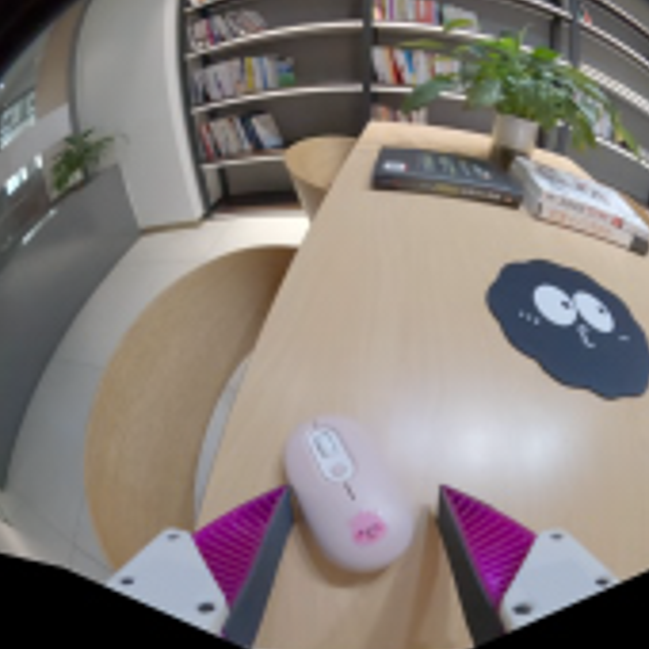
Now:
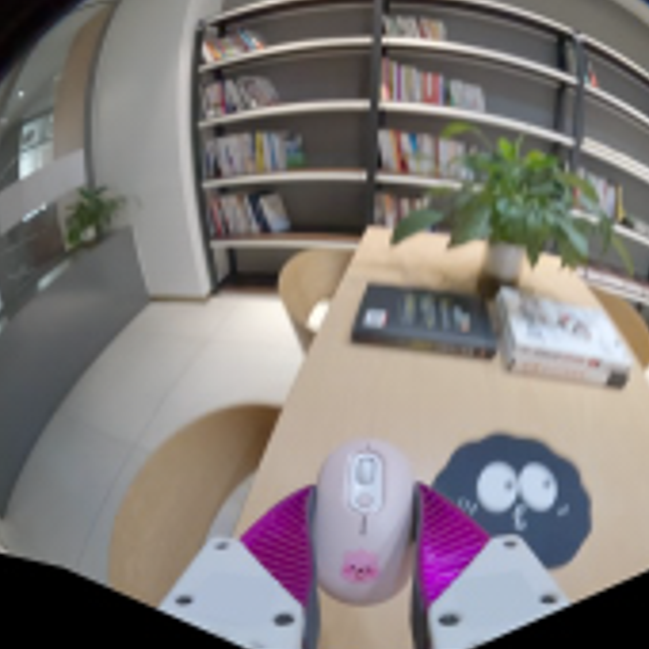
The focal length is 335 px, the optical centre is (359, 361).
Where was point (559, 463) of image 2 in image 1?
[608, 297]
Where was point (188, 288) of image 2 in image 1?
[181, 214]
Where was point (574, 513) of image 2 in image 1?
[635, 343]
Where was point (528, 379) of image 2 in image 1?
[557, 228]
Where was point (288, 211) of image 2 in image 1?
[280, 129]
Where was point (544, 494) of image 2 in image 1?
[602, 319]
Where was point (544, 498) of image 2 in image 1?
[603, 322]
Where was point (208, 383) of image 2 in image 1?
hidden
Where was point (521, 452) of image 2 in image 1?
[568, 280]
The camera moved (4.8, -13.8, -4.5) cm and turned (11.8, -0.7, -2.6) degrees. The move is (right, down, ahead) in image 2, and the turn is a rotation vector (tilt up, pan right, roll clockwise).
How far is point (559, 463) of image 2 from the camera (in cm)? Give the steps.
Same point in image 1: (608, 297)
Lens distortion: too large to triangulate
Depth ≈ 38.0 cm
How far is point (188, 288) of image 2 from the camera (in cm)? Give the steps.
Same point in image 1: (181, 214)
Lens distortion: too large to triangulate
Depth ≈ 219.4 cm
